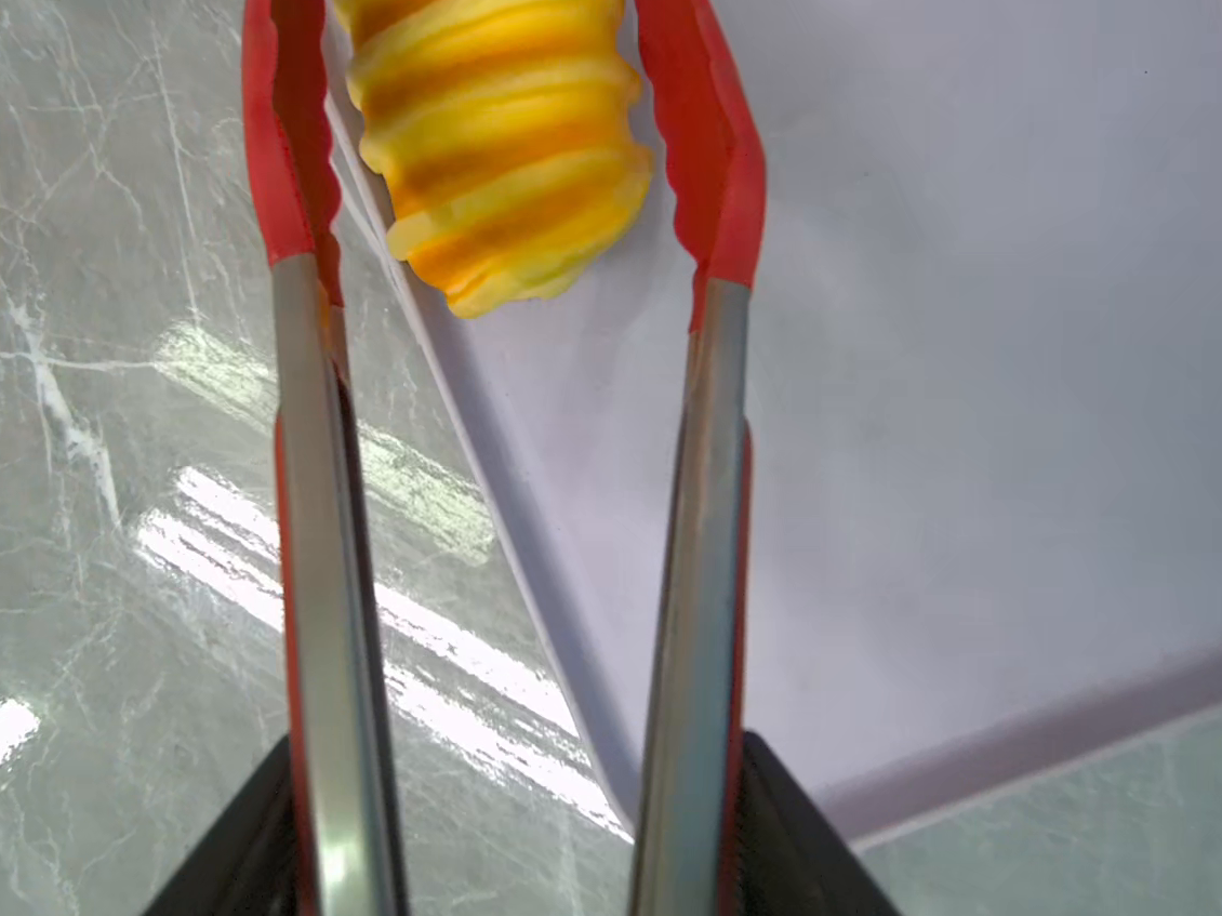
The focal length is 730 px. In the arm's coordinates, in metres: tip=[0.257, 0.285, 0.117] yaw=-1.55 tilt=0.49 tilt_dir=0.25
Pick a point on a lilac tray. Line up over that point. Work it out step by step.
Lilac tray: at (1131, 405)
Going straight down, the gripper lands at: (571, 563)
Gap right in the picture ≈ 0.138 m
Gap up in the picture ≈ 0.041 m
Picture right, in the arm's axes = (cos(yaw), sin(yaw)) = (cos(-1.55), sin(-1.55)) = (0.021, -1.000)
Picture up, in the arm's axes = (-sin(yaw), cos(yaw)) = (1.000, 0.021)
Move = gap right * picture right + gap up * picture up = 0.138 * (0.021, -1.000) + 0.041 * (1.000, 0.021) = (0.044, -0.137) m
New position = tip + move = (0.257, 0.285) + (0.044, -0.137) = (0.301, 0.148) m
Length of the move = sqrt(0.044^2 + (-0.137)^2) = 0.144 m
Lined up before the move (within 0.02 m)? 0.144 >= 0.02, so no
